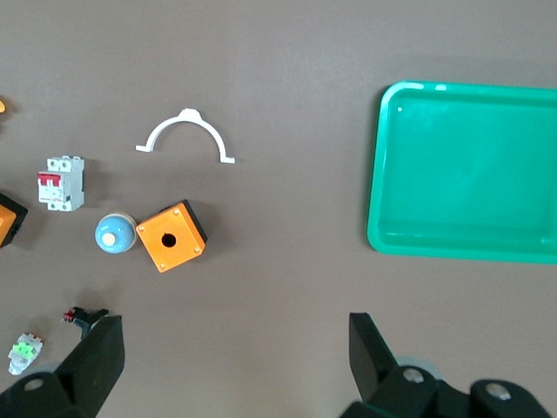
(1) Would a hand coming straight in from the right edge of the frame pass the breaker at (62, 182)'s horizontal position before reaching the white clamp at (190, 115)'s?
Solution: no
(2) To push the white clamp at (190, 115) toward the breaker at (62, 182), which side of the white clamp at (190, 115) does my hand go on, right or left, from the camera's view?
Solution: right
